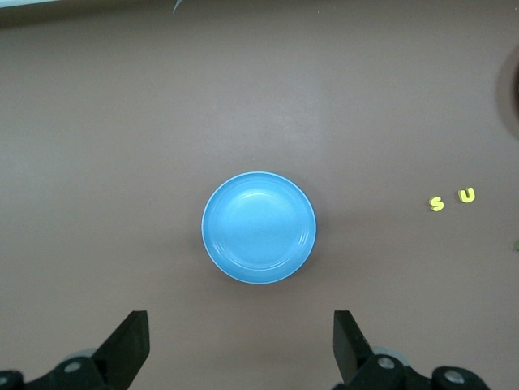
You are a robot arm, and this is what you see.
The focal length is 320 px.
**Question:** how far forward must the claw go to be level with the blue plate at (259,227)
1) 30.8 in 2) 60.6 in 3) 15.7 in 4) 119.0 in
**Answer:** 3) 15.7 in

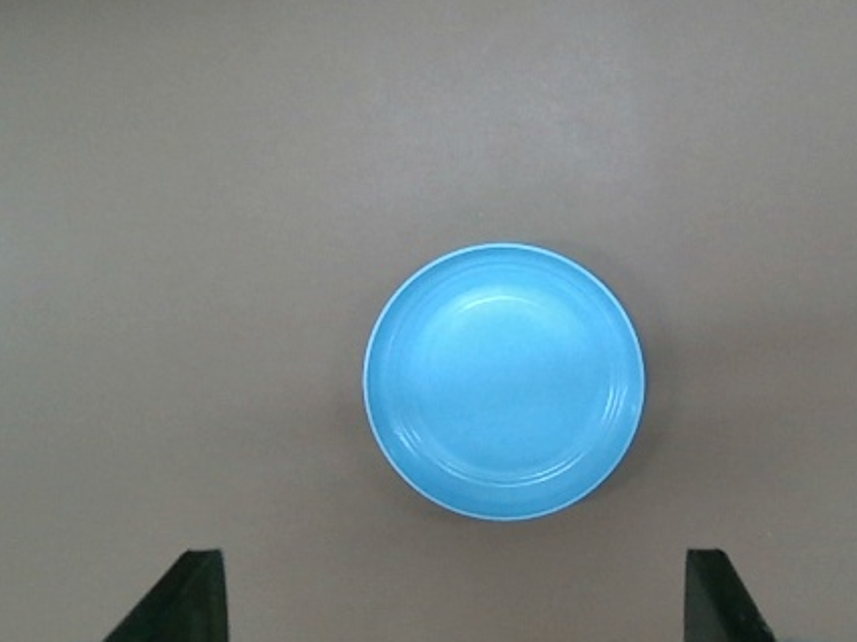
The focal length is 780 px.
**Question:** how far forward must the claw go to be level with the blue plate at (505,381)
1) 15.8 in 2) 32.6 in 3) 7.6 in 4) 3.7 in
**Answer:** 1) 15.8 in

